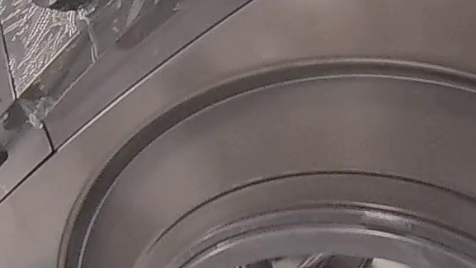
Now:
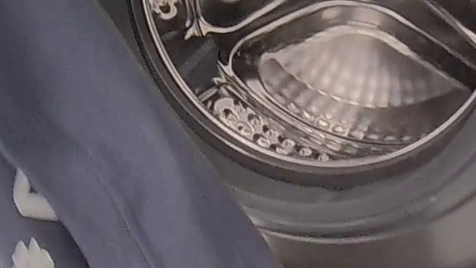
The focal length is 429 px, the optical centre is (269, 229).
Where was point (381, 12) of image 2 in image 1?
out of view
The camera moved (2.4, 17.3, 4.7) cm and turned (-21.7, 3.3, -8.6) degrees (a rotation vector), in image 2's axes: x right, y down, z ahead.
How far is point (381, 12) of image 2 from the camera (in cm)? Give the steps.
In image 1: out of view, so can't triangulate
Depth ≈ 46.8 cm
